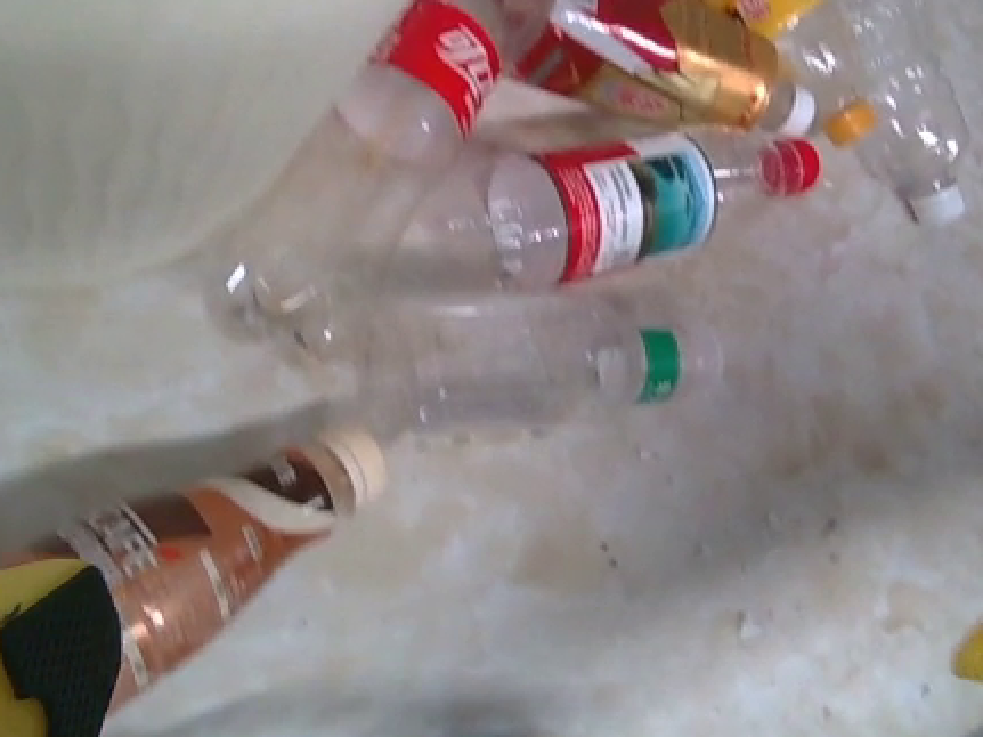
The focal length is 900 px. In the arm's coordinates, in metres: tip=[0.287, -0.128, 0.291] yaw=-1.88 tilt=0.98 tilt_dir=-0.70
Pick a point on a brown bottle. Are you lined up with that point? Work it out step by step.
Brown bottle: at (190, 553)
Going straight down, the gripper lands at: (194, 657)
Gap right in the image ≈ -0.008 m
Gap up in the image ≈ 0.030 m
Image right, in the arm's axes = (cos(yaw), sin(yaw)) = (cos(-1.88), sin(-1.88)) = (-0.304, -0.953)
Image up, in the arm's axes = (-sin(yaw), cos(yaw)) = (0.953, -0.304)
Move = gap right × image right + gap up × image up = -0.008 × (-0.304, -0.953) + 0.030 × (0.953, -0.304) = (0.031, -0.001) m
Target = tip + move = (0.287, -0.128) + (0.031, -0.001) = (0.318, -0.129) m
Length of the move = √(0.031² + (-0.001)²) = 0.031 m
Lined up (within 0.02 m)? 0.031 ≥ 0.02, so no
